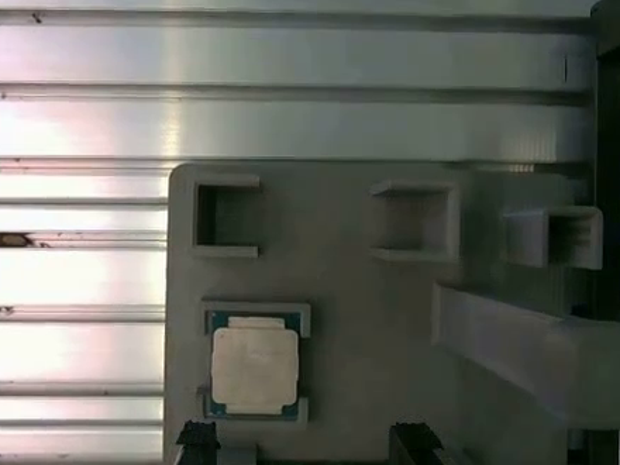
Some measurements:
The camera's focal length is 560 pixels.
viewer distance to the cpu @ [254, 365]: 11 inches
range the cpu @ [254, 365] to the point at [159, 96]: 6 inches
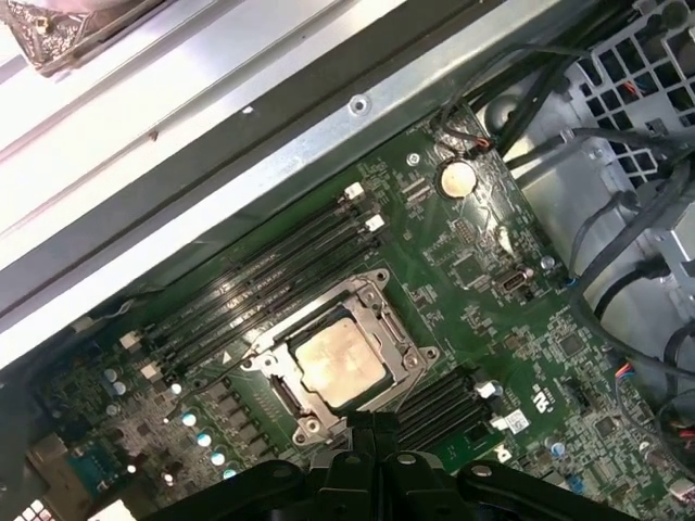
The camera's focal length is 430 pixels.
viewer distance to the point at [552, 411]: 11 inches
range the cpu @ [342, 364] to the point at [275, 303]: 2 inches
